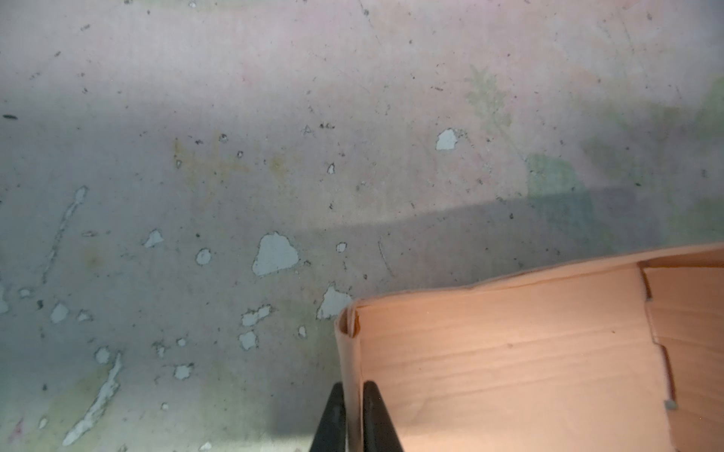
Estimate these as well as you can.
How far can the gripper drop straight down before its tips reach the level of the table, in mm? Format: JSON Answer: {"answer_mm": 25}
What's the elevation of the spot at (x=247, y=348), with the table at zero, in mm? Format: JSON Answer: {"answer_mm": 0}
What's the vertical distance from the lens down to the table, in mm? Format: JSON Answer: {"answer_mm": 122}
